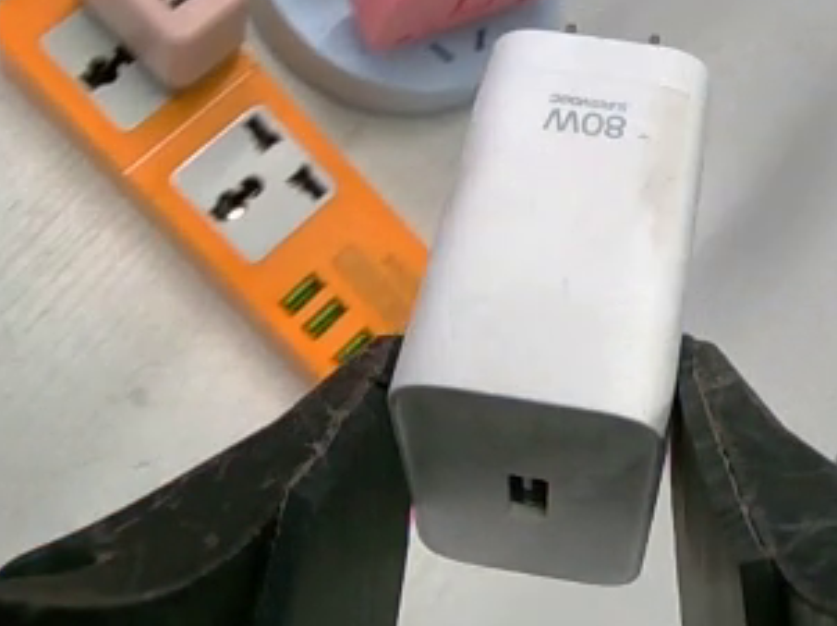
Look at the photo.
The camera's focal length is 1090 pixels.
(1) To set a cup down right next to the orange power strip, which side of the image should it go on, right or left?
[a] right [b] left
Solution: b
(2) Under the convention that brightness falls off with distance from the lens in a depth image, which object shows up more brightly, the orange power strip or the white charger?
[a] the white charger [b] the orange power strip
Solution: a
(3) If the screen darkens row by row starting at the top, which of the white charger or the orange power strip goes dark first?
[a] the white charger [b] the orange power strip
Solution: b
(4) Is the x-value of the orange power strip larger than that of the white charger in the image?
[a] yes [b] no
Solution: b
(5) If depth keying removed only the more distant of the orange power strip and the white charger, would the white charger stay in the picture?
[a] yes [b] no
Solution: a
